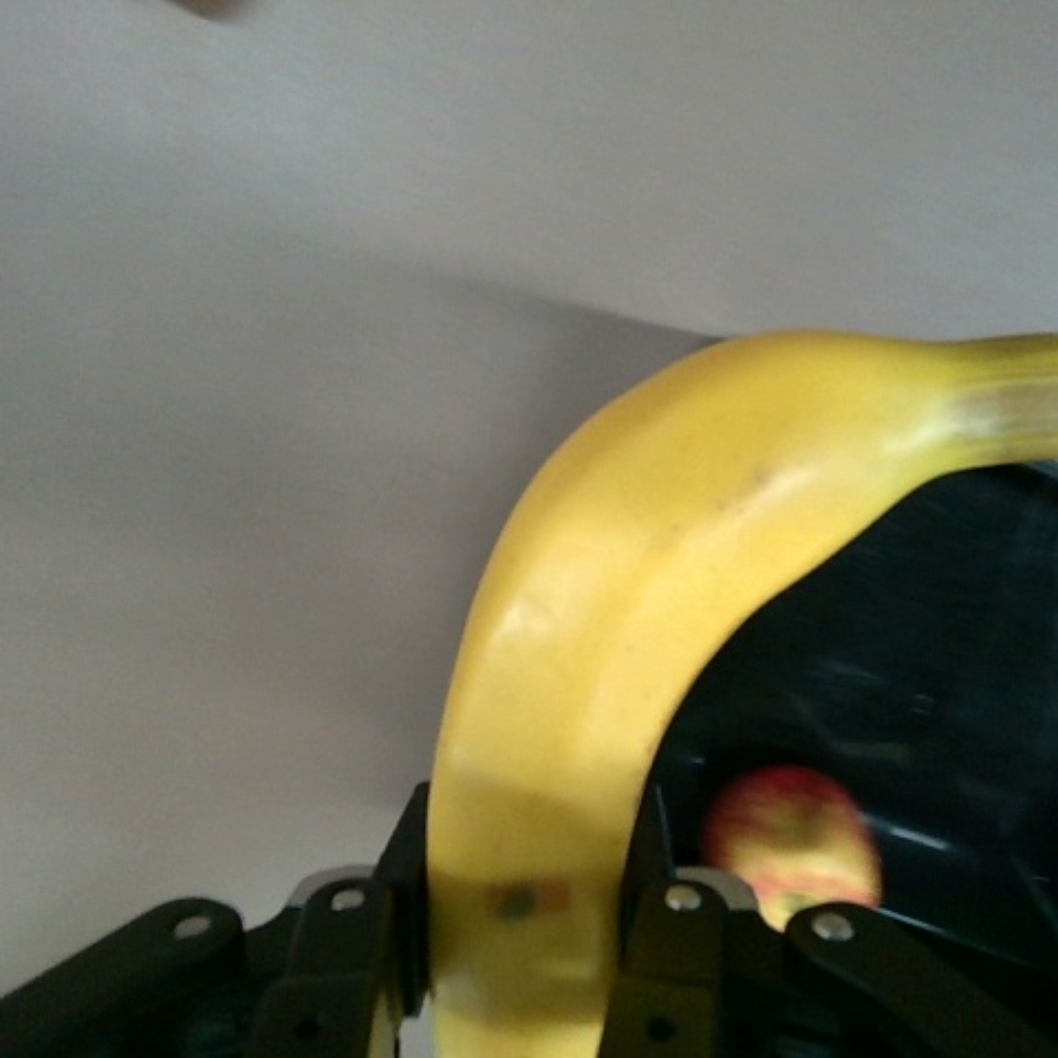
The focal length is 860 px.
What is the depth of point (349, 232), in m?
0.325
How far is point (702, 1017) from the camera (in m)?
0.087
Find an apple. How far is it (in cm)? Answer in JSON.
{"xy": [785, 827], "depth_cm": 33.1}
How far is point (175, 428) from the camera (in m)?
0.355
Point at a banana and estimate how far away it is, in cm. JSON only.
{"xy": [750, 457], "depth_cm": 11.4}
